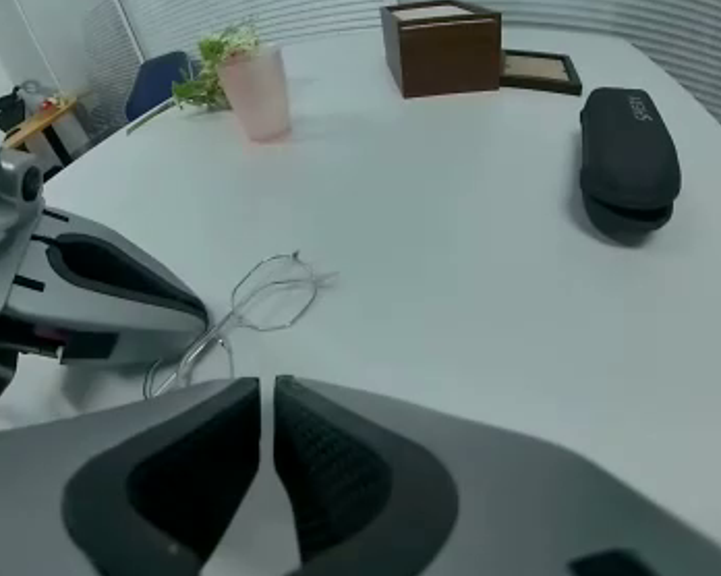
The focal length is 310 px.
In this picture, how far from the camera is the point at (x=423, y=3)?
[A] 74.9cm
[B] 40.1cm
B
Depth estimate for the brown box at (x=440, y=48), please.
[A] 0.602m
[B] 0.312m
B
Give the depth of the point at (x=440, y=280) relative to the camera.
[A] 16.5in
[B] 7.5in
B
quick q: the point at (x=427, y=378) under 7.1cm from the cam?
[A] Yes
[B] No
B
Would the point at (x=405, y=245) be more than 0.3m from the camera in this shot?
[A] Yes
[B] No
B
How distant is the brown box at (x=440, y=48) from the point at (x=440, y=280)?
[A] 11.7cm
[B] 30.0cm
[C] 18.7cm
B
